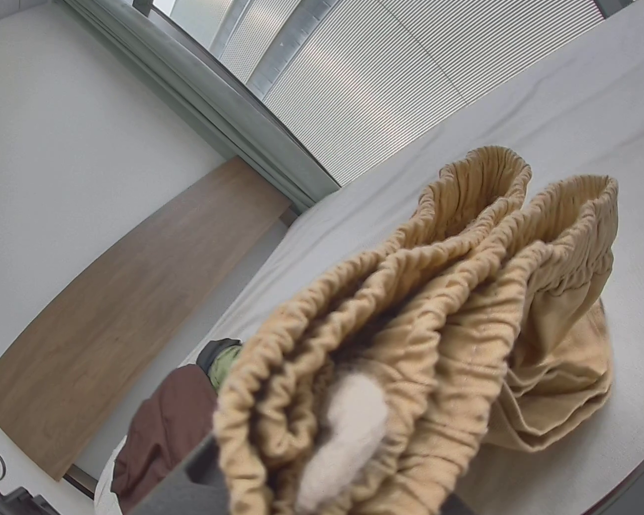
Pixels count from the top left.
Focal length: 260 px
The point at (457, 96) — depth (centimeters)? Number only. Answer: 78.9
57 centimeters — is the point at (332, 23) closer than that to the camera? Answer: no
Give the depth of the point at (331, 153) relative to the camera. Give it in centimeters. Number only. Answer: 115.3
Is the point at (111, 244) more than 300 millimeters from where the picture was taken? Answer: yes
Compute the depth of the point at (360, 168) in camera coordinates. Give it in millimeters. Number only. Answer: 1143
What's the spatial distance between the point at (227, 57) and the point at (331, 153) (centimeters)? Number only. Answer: 73.1
